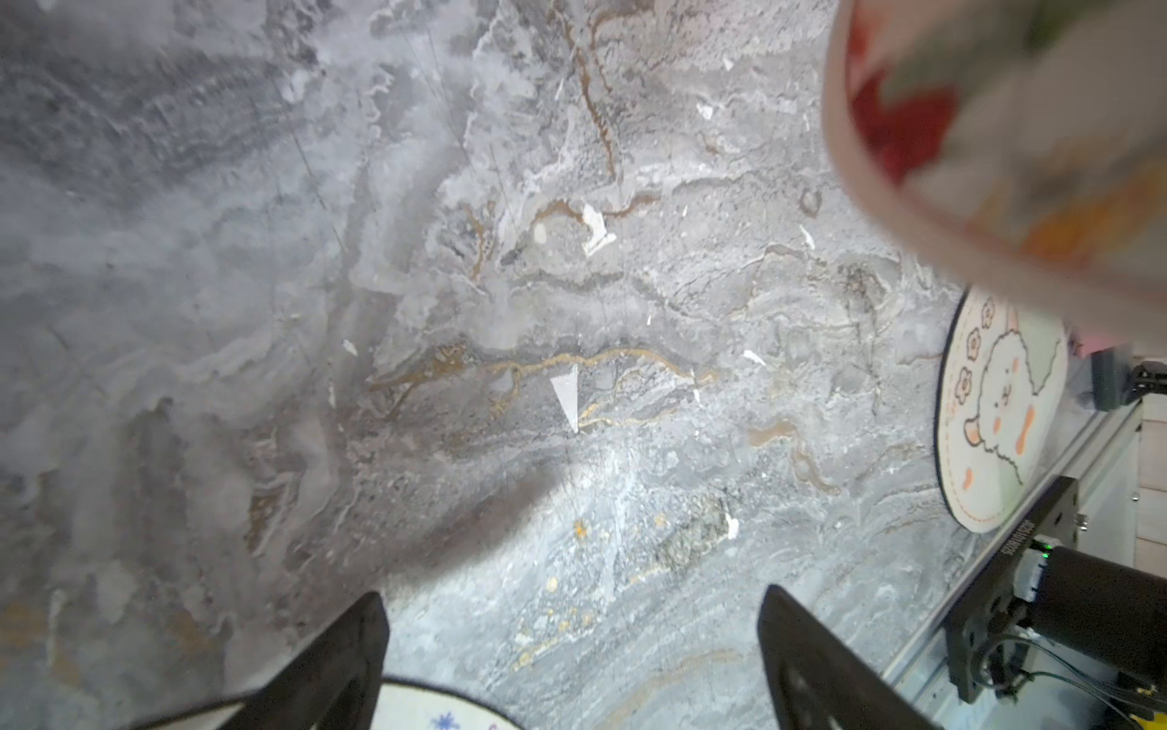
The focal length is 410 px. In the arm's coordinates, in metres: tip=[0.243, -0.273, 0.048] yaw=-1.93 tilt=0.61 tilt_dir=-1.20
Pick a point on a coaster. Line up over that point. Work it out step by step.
Coaster: at (1003, 371)
Going straight down, the gripper lands at: (524, 541)
Error right in the picture: about 0.330 m
Error up in the picture: about 0.035 m
Picture right, in the arm's axes = (cos(yaw), sin(yaw)) = (cos(-1.93), sin(-1.93)) = (-0.352, -0.936)
Picture up, in the arm's axes = (-sin(yaw), cos(yaw)) = (0.936, -0.352)
Move = error right * picture right + error up * picture up = 0.330 * (-0.352, -0.936) + 0.035 * (0.936, -0.352) = (-0.083, -0.321) m
Target = tip + move = (0.243, -0.273) + (-0.083, -0.321) = (0.160, -0.594) m
Length of the move = sqrt((-0.083)^2 + (-0.321)^2) = 0.332 m
Lined up already (within 0.02 m)? 0.332 >= 0.02, so no
